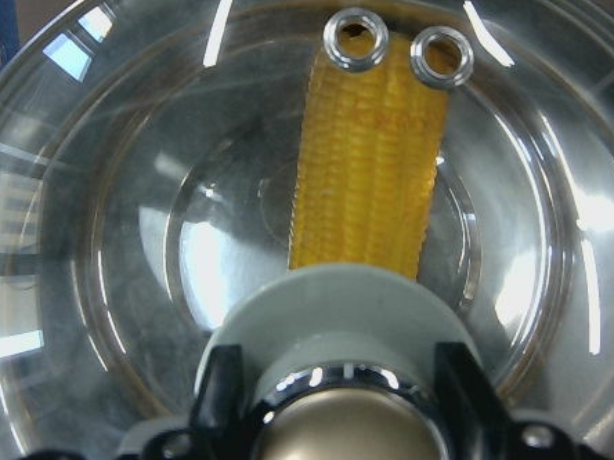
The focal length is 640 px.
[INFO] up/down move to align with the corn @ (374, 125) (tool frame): 59 mm up
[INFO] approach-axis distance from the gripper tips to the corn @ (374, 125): 62 mm
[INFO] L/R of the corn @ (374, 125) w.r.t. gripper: right
